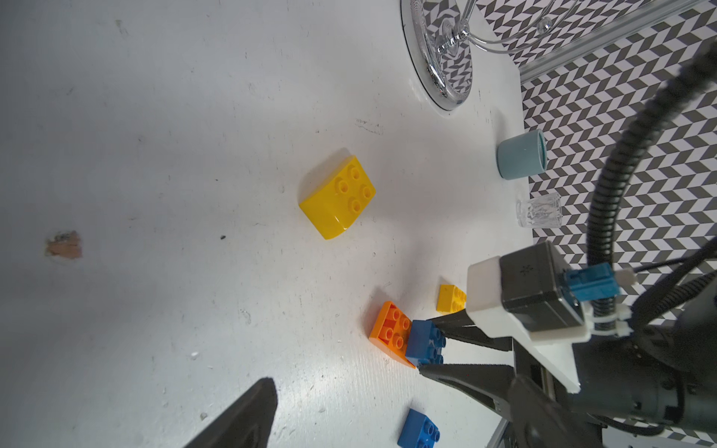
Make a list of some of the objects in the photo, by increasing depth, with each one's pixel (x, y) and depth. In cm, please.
yellow toy block: [336, 204], 18.3 cm
orange toy block: [390, 332], 21.6 cm
yellow toy block: [451, 299], 29.8 cm
light blue cup: [524, 155], 45.7 cm
clear glass: [544, 211], 53.9 cm

